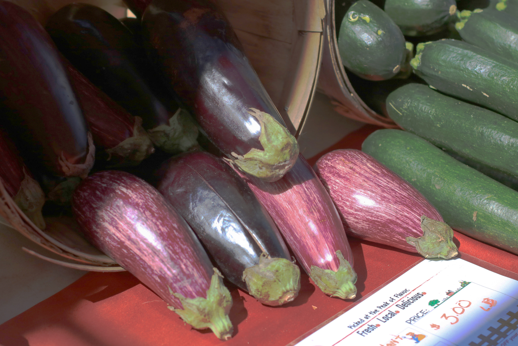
Is it more than 800 millimetres from the camera to the green eggplant stem at (209, 308)?
1. No
2. Yes
Answer: 1. No
Is the green calyx at (272, 151) farther from the camera than the spot at pixel (446, 183), or is it the other way around?
1. the spot at pixel (446, 183)
2. the green calyx at (272, 151)
Answer: 1. the spot at pixel (446, 183)
Could you check if the dark purple eggplant at (153, 247) is closer to the camera than 570 millimetres?
1. Yes
2. No
Answer: 1. Yes
What's the depth of the spot at pixel (141, 259) in this frame?
1. 651 millimetres
2. 404 millimetres
Answer: 2. 404 millimetres
please estimate depth for the spot at pixel (61, 160)
1. 3340 millimetres
2. 435 millimetres
3. 1693 millimetres
4. 858 millimetres
Answer: 2. 435 millimetres
What's the distance to the spot at pixel (242, 139) from the camera position?
1. 449 millimetres
2. 752 millimetres
Answer: 1. 449 millimetres
What is the distance between the spot at pixel (242, 139) and the green calyx at (272, 151), measured point to point?
1. 34 millimetres
2. 17 millimetres
Answer: 1. 34 millimetres
Taking depth into account, what's the distance between the dark purple eggplant at (153, 247) and the green eggplant stem at (209, 308)?
1. 31 millimetres
2. 65 millimetres
Answer: 2. 65 millimetres
